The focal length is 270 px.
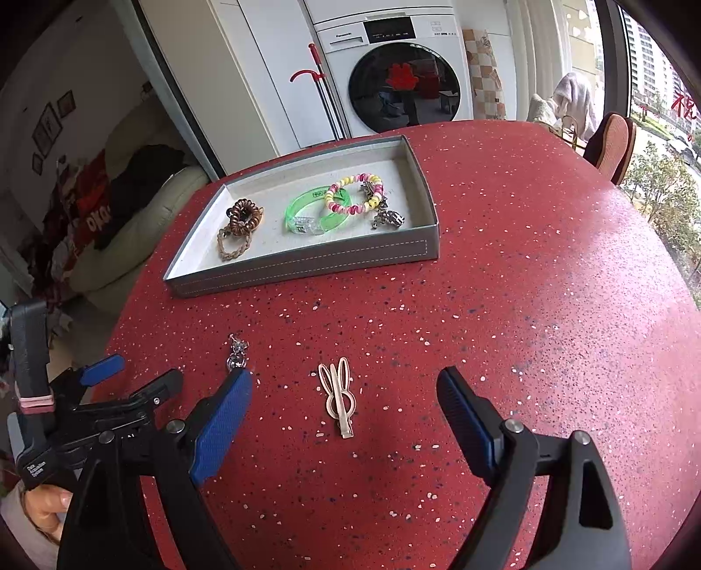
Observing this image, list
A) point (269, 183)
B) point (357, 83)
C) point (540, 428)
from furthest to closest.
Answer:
point (357, 83) > point (269, 183) > point (540, 428)

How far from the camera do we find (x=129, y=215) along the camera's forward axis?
0.91 meters

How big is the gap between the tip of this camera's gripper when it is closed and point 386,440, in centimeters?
5.7

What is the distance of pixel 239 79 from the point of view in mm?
665

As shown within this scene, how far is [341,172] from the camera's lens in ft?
1.15

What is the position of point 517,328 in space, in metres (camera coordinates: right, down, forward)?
(0.122, 0.020, 0.160)

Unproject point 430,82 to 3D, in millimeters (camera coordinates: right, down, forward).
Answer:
(375, -936, 839)

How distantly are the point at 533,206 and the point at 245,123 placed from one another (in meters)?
1.00

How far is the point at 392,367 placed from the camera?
0.568 feet

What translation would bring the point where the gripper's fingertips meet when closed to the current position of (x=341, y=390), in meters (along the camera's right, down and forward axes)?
(-0.002, 0.024, 0.043)

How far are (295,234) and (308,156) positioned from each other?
0.15 metres

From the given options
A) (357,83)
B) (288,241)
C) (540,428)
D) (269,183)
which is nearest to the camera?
(540,428)

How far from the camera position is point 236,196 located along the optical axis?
1.310 feet

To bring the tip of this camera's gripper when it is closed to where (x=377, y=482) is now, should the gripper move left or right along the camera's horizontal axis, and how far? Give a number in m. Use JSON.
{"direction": "right", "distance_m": 0.019}

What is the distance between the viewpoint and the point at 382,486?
128 mm

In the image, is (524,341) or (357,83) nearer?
(524,341)

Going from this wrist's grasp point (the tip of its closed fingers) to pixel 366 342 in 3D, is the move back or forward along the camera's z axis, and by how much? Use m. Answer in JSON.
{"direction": "forward", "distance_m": 0.061}

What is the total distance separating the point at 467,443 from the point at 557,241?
21.8 centimetres

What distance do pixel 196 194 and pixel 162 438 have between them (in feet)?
1.99

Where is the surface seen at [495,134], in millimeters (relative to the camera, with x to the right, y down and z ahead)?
(253, -274, 334)

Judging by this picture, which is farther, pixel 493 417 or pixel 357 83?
pixel 357 83

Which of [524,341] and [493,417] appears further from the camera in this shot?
[524,341]

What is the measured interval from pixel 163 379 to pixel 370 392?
0.15m

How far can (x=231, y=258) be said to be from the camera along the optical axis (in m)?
0.30

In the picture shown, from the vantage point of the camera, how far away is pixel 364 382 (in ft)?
0.57

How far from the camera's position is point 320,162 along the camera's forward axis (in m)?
0.35

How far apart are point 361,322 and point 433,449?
0.344 ft
